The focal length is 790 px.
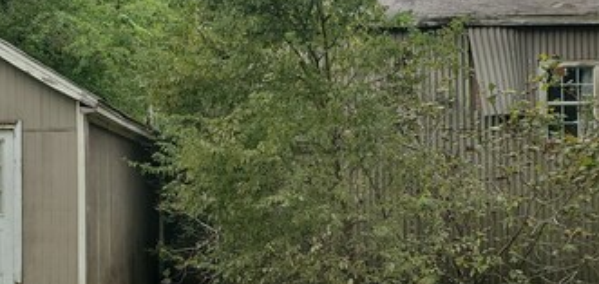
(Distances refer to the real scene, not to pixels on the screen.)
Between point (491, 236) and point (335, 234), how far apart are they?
350 cm

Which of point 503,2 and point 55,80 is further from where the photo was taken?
point 503,2

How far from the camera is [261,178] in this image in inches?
309

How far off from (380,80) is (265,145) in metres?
1.54

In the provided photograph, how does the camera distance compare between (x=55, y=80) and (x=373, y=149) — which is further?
(x=55, y=80)

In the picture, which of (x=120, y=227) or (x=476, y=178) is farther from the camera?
(x=120, y=227)

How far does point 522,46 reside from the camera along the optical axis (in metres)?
11.3

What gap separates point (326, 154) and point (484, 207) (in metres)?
2.25

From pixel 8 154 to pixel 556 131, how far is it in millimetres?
6974

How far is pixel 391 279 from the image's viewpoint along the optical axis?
7870 mm

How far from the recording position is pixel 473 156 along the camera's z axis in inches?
428

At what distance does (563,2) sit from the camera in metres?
11.6

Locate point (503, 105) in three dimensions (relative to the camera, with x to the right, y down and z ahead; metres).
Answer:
(2.78, -0.49, 10.73)

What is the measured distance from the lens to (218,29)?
8172 mm

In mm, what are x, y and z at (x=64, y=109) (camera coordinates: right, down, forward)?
(-2840, -389, 9570)

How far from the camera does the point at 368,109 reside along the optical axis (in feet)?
25.9

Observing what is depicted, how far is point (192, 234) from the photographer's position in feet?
38.2

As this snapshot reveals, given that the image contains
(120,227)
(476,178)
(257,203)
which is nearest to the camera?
(257,203)

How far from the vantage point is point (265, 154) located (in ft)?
25.0

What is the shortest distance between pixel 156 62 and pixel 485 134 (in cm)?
497

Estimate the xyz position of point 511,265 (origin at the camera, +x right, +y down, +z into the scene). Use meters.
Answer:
(2.74, 1.59, 10.11)

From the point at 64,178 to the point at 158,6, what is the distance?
35.4 ft

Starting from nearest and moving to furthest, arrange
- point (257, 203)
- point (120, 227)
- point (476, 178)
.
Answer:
point (257, 203)
point (476, 178)
point (120, 227)
